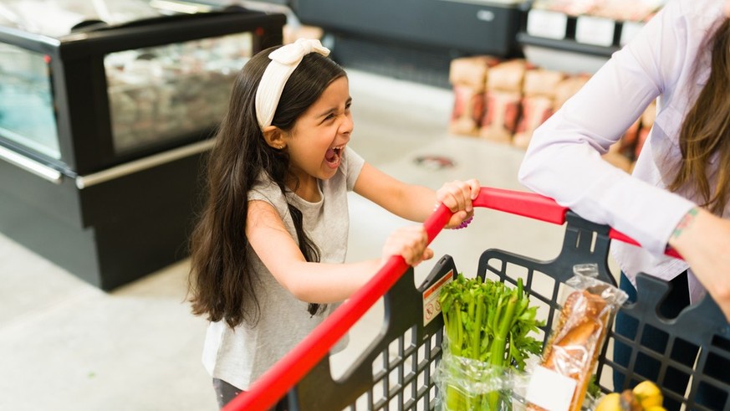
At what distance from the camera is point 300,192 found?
4.62 ft

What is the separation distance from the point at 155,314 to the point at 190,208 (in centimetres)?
58

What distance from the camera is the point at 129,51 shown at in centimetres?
280

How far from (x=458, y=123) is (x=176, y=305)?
2.58 m

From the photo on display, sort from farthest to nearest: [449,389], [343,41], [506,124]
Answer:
[343,41] > [506,124] > [449,389]

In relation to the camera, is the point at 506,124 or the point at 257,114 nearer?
the point at 257,114

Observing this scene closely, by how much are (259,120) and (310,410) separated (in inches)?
24.9

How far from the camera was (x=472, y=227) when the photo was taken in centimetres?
343

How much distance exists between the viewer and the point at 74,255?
2.93 meters

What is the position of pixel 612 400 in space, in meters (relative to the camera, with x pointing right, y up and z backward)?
(0.37, -0.29, -1.04)

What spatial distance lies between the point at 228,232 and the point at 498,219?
2.44m

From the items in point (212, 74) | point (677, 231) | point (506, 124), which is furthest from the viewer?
point (506, 124)

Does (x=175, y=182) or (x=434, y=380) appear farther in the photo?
(x=175, y=182)

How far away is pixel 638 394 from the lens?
1.06 meters

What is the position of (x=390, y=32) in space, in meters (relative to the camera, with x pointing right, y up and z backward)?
(0.19, 1.26, -5.02)

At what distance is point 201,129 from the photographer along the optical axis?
3.15 metres

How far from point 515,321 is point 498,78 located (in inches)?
143

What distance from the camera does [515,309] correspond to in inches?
44.2

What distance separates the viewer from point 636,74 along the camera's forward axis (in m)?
1.08

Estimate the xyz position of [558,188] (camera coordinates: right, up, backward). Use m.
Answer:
(0.30, 0.03, -1.06)

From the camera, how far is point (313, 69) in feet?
4.27

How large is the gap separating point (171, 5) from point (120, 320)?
1793 millimetres

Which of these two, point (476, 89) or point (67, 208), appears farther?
point (476, 89)
